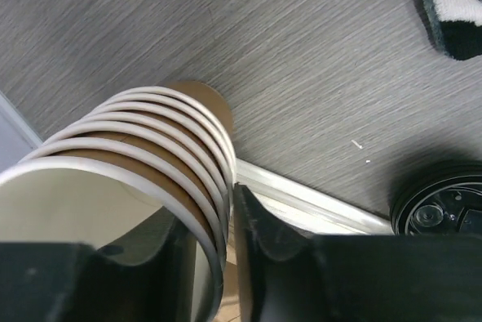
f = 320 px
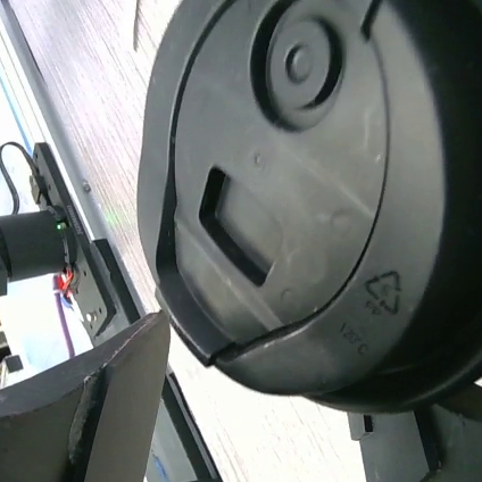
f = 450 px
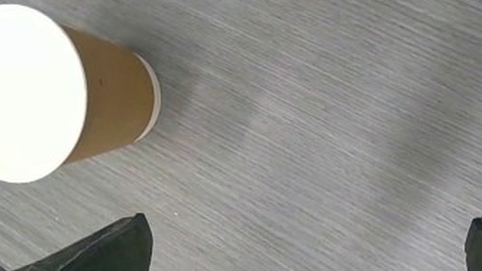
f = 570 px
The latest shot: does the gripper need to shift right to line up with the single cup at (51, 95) Nope.
